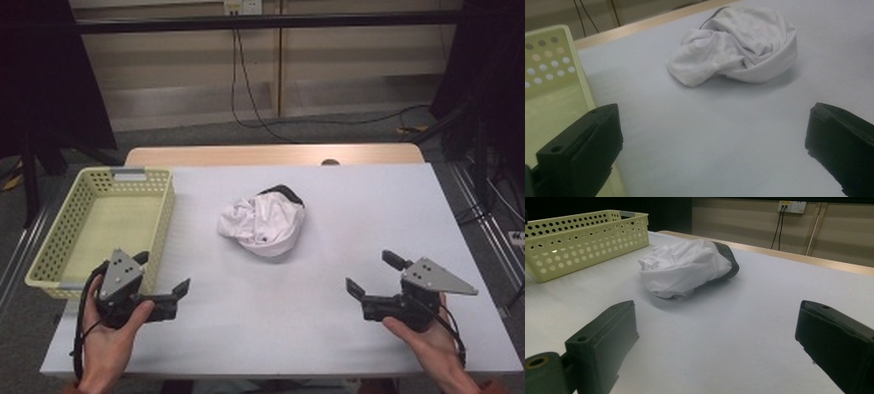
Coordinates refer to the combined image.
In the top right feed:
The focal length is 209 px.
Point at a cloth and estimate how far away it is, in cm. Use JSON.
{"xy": [739, 45], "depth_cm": 27.1}
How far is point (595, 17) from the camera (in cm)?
134.9
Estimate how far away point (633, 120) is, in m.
0.254
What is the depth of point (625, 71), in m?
0.331
